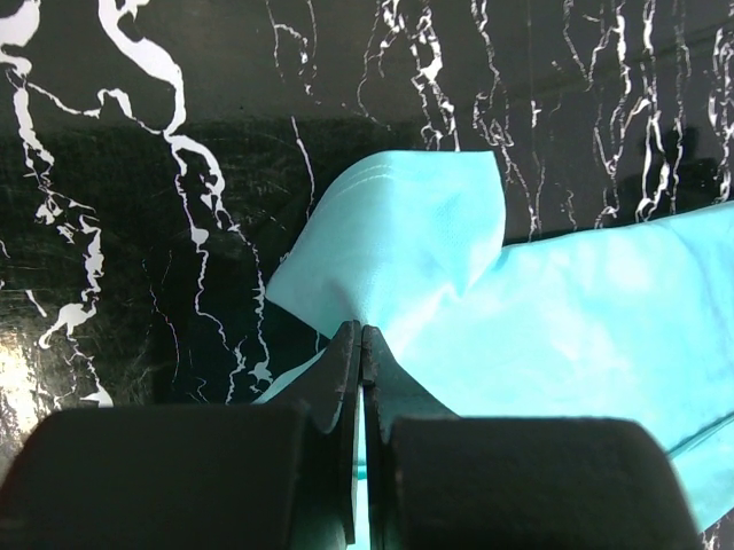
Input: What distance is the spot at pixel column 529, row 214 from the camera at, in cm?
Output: 28.6 cm
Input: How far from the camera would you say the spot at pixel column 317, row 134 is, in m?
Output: 0.210 m
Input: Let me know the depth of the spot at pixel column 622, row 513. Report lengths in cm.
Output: 2.9 cm
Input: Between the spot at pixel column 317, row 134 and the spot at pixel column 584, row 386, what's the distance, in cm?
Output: 26.8 cm
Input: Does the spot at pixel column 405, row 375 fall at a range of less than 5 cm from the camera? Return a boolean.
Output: false
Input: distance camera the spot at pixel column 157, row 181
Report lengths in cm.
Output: 17.9 cm
